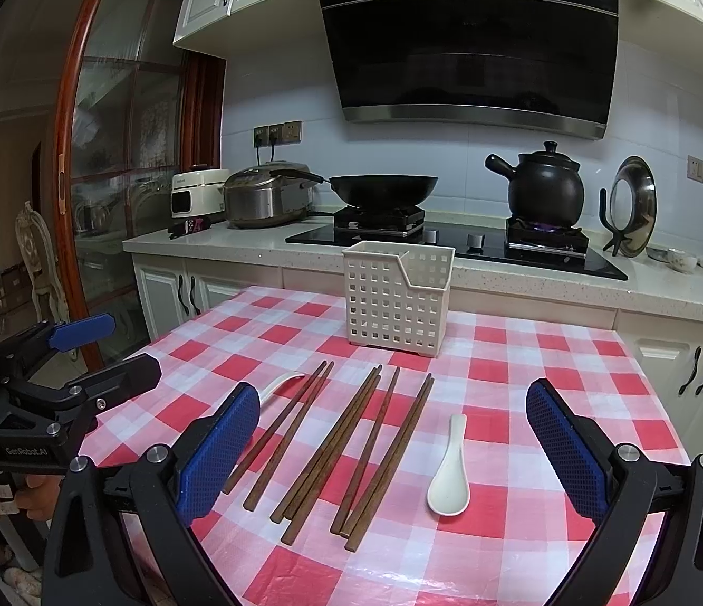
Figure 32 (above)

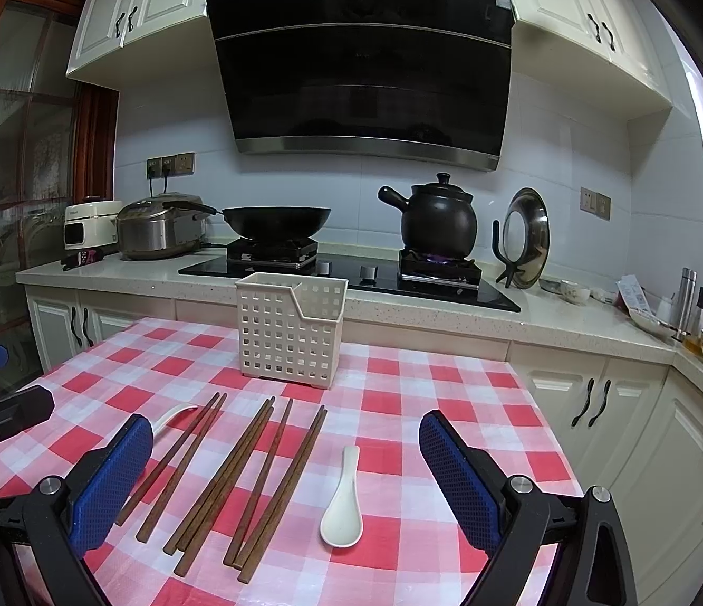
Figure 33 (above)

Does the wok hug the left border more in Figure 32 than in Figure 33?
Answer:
no
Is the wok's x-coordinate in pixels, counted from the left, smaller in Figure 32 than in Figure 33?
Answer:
no
